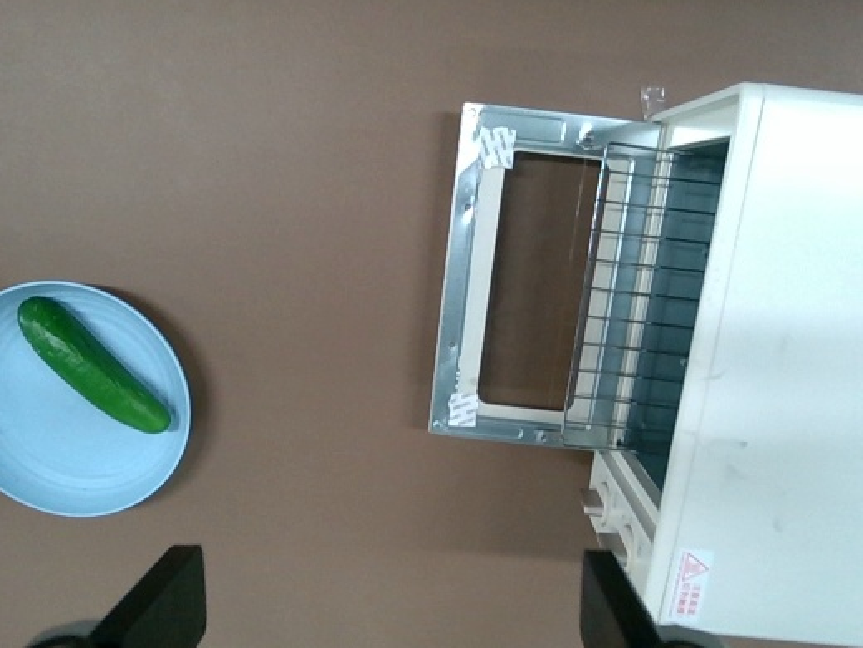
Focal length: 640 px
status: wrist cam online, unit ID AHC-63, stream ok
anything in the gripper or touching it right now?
Doesn't look like it's holding anything
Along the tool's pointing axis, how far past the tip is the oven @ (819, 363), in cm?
24.1cm
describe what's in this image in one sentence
Overhead view of a brown surface with a cucumber-like green vegetable on a light blue plate at left and a white toaster oven with its door open at right, with two dark gripper fingers at the bottom edge.
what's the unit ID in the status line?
AHC-63
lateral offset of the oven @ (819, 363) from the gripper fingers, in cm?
right 23.9cm
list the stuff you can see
blue plate, green vegetable, white oven with open door, wire rack, warning sticker, gripper fingers
